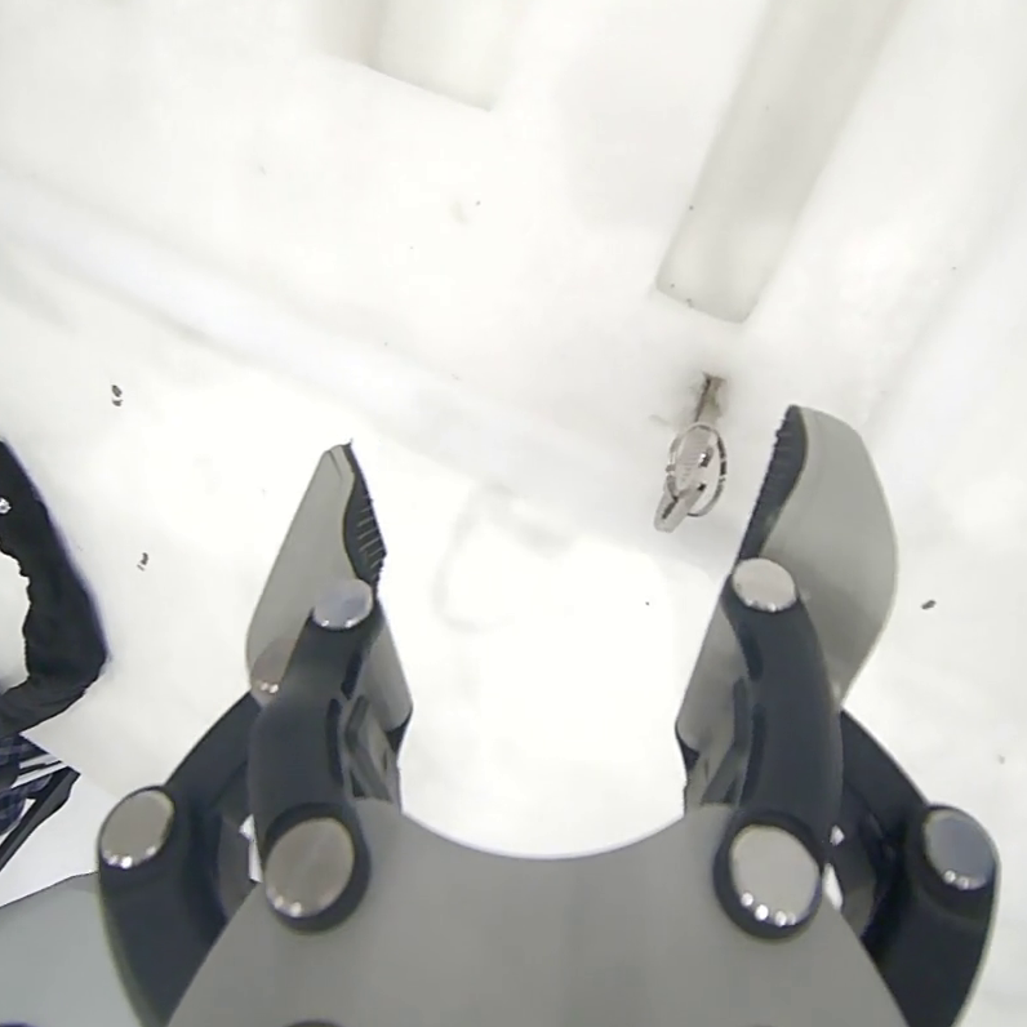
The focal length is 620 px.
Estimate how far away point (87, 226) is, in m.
0.18
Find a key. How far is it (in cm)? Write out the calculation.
Location: (689, 467)
Edge pixels: (685, 519), (716, 377)
Apparent size = √((716 − 685)² + (519 − 377)²) = 145 px
Actual size ≈ 3.5 cm
Depth = focal length × actual size / apparent size = 620 × 3.5 / 145 = 15.0 cm
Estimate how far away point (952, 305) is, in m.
0.12
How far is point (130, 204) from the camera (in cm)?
17.1
